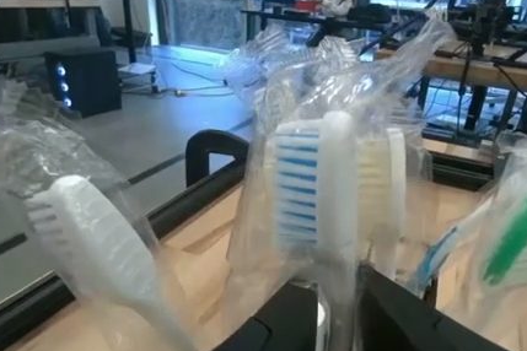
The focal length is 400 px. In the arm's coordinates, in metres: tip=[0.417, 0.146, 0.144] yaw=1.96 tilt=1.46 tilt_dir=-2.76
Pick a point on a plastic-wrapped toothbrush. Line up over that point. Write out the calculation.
Plastic-wrapped toothbrush: pixel (334, 178)
Where the gripper would land: (337, 276)
Offset right in the image ~ -0.005 m
Offset up in the image ~ -0.006 m (as if seen from straight overhead; perspective puts the point's pixel above the landing spot)
Image right, in the arm's axes = (cos(yaw), sin(yaw)) = (cos(1.96), sin(1.96)) = (-0.379, 0.925)
Image up, in the arm's axes = (-sin(yaw), cos(yaw)) = (-0.925, -0.379)
Move = offset right * image right + offset up * image up = -0.005 * (-0.379, 0.925) + (-0.006) * (-0.925, -0.379) = (0.007, -0.002) m
Target = tip + move = (0.417, 0.146) + (0.007, -0.002) = (0.424, 0.144) m
Distance to move = sqrt(0.007**2 + (-0.002)**2) = 0.007 m
Lined up before the move (within 0.02 m)? 0.007 < 0.02, so yes
